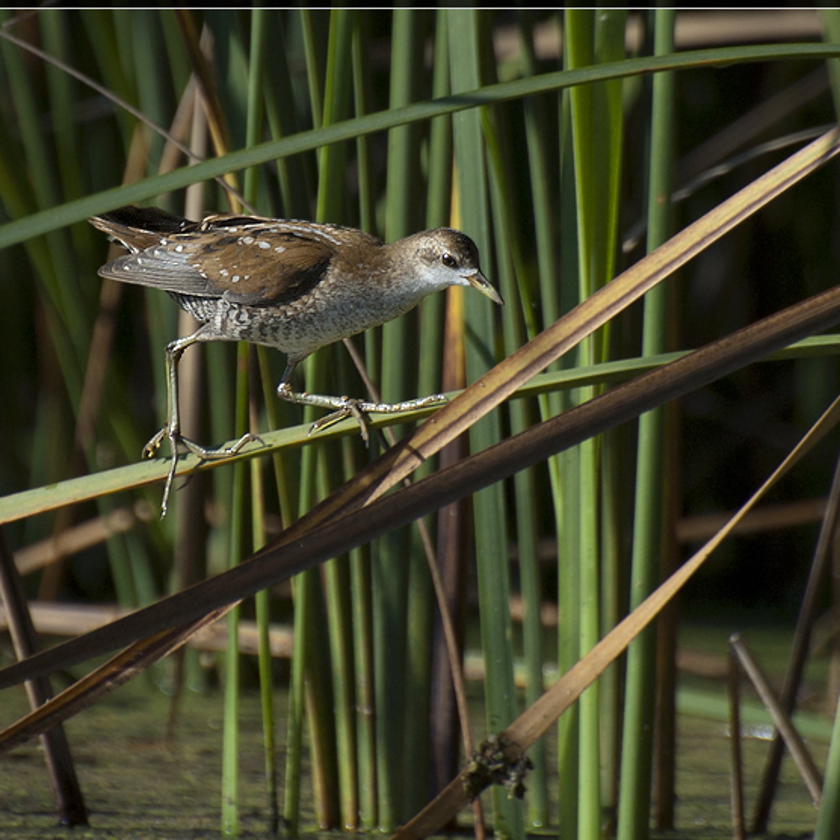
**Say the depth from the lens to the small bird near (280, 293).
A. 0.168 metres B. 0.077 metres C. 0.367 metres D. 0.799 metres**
D. 0.799 metres

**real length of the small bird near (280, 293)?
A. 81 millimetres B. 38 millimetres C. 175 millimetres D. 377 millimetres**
C. 175 millimetres

